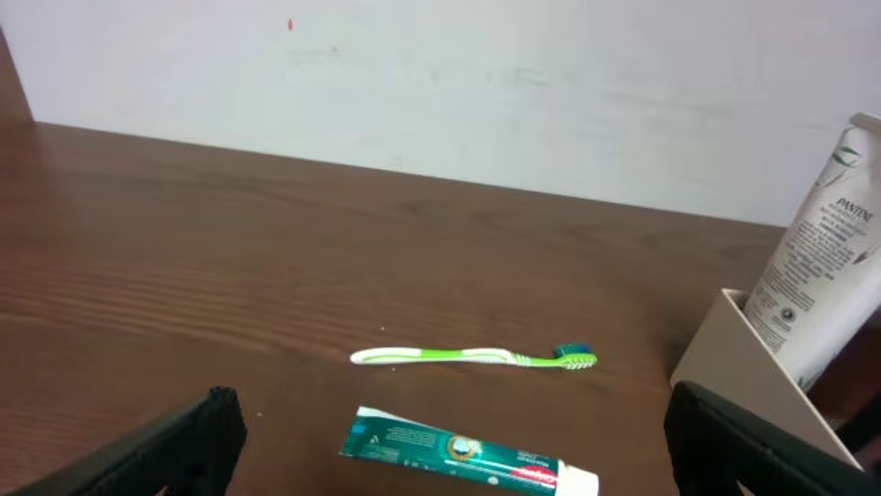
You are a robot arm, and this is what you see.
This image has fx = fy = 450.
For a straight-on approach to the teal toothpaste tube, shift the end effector 3.1 cm to the left and 14.2 cm down.
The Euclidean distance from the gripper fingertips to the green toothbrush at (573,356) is 27.9 cm.
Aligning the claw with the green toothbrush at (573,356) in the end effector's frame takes 10.1 cm to the right and 15.7 cm down.
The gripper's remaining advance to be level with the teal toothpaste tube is 11.4 cm.
